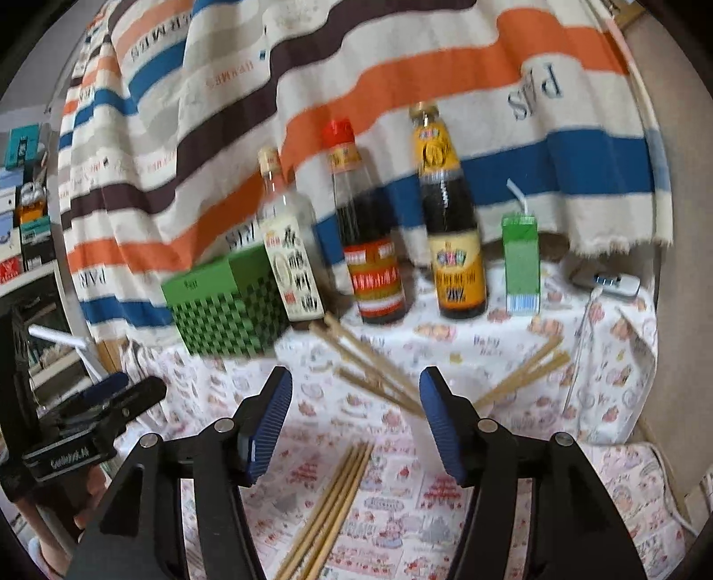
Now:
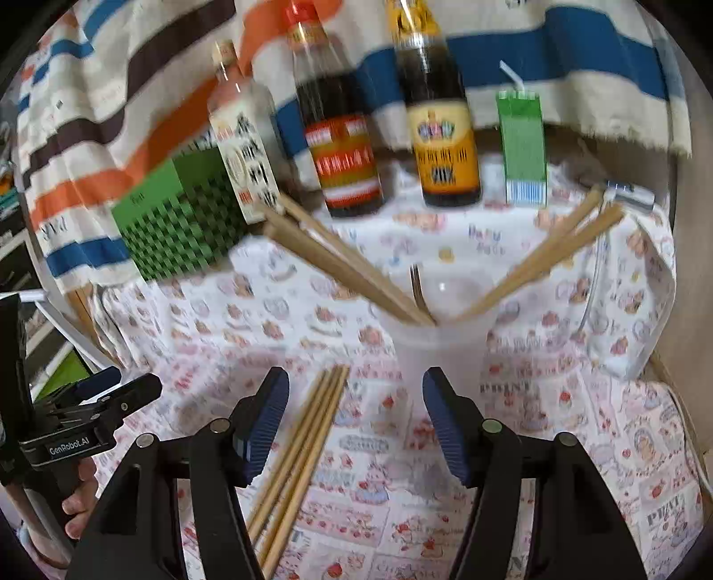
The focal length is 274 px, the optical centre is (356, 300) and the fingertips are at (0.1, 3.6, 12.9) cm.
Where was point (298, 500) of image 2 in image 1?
[329, 545]
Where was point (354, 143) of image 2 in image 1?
[384, 265]
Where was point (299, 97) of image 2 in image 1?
[338, 216]
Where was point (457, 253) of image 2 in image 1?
[465, 356]
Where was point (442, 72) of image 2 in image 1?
[457, 202]
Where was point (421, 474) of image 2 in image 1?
[428, 526]
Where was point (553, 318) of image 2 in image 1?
[545, 400]
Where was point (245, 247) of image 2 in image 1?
[288, 341]
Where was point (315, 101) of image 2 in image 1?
[352, 223]
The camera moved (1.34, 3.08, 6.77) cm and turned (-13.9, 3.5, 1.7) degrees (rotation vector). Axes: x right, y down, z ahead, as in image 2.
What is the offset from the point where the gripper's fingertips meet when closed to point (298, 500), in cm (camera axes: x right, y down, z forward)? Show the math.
Match in image 1: (329, 545)
Lens distortion: too large to triangulate
Depth by eye ≈ 17.5 cm
Right of the camera ≈ -4.7 cm
Down from the camera ≈ 16.1 cm
Offset = (right, down, depth) − fingertips = (-4.7, 16.1, 17.5) − (0.1, 3.6, 12.9) = (-4.8, 12.5, 4.6) cm
Between the fingers? no
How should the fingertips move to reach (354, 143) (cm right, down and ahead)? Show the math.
Match in image 1: (384, 265)
Lens distortion: too large to triangulate
Depth by eye ≈ 22.7 cm
Right of the camera ≈ -0.3 cm
Down from the camera ≈ -14.8 cm
Offset = (right, down, depth) − fingertips = (-0.3, -14.8, 22.7) − (0.1, 3.6, 12.9) = (-0.4, -18.4, 9.8) cm
Between the fingers? no
